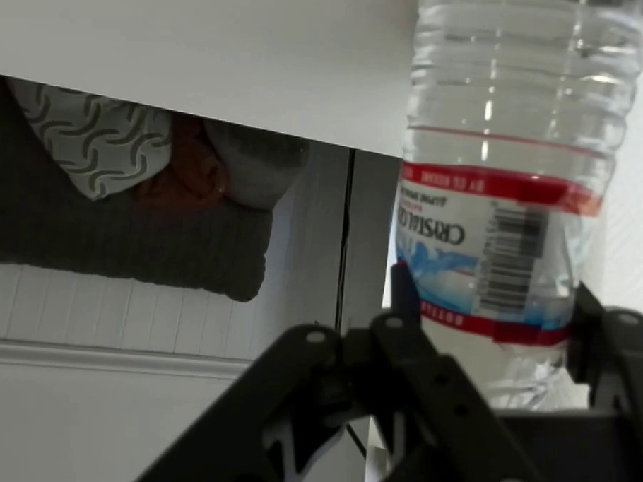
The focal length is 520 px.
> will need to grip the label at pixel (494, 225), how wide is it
I'd say 4.8cm.
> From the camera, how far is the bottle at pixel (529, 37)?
Its depth is about 12.0cm.
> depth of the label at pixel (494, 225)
Its depth is about 12.6cm.
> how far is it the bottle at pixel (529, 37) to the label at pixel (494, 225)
About 4.4cm.
